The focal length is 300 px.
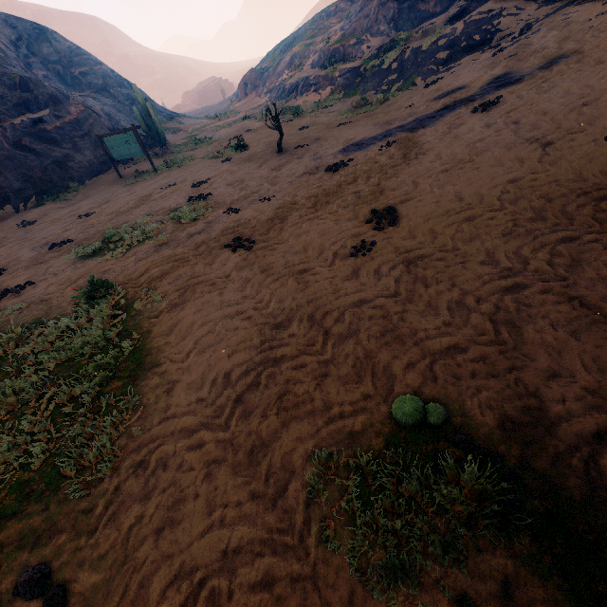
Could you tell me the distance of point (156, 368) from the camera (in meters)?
4.27

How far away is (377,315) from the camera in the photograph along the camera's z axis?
13.3ft

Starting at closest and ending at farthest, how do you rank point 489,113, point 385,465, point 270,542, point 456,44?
point 270,542 < point 385,465 < point 489,113 < point 456,44

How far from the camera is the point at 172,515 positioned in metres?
2.73

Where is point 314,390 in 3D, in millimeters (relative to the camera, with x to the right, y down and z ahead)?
(122, 969, 3389)

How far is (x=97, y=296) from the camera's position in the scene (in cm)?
611

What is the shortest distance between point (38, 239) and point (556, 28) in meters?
18.7

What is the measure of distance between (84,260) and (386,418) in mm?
8747

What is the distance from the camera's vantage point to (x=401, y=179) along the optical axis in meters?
7.01

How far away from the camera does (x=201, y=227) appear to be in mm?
8039

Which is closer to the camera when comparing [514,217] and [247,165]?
[514,217]

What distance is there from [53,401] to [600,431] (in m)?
6.05

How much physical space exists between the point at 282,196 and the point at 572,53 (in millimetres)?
8615

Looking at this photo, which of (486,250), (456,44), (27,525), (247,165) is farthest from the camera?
(456,44)

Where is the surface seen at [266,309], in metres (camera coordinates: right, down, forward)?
(-0.59, 0.10, 4.76)

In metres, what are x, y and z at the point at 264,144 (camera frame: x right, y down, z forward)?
(-1.96, -7.90, 15.09)

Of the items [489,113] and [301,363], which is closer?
[301,363]

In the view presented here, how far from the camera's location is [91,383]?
4.14 m

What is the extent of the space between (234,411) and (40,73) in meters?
40.0

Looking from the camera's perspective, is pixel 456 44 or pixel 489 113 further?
pixel 456 44

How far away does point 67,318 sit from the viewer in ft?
19.2

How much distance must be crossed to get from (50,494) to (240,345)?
248 centimetres

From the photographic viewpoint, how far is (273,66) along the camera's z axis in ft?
127
